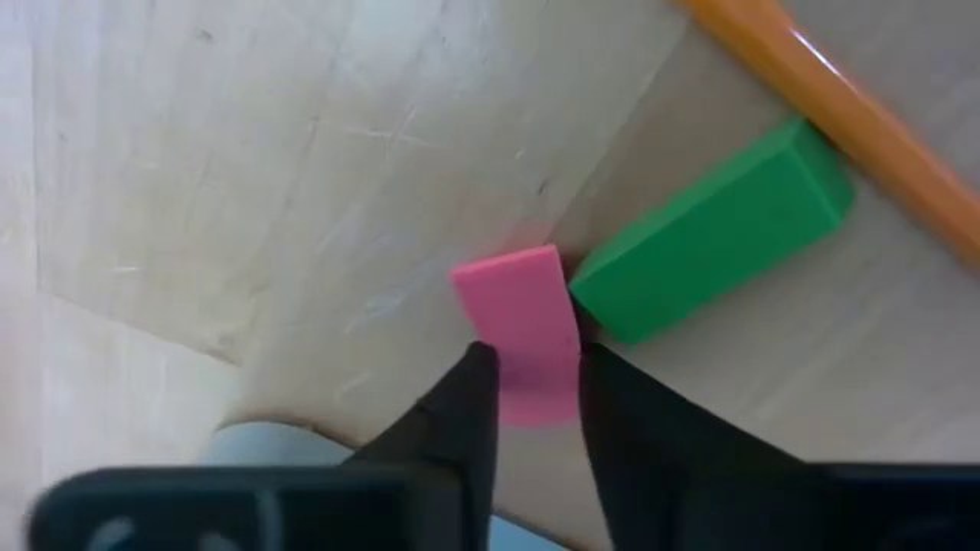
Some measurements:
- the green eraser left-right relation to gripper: Right.
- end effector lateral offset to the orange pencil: Right 4.2 centimeters.
